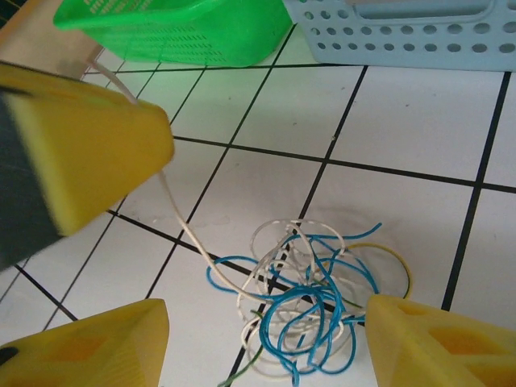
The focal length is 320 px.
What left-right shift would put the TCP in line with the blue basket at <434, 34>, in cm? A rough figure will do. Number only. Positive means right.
11
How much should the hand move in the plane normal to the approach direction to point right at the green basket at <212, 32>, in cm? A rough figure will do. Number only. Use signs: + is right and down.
(-4, -8)
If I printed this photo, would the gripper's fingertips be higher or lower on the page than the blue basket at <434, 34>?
lower
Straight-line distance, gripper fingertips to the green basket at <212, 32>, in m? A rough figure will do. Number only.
0.27
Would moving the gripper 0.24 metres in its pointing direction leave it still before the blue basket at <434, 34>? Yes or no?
no
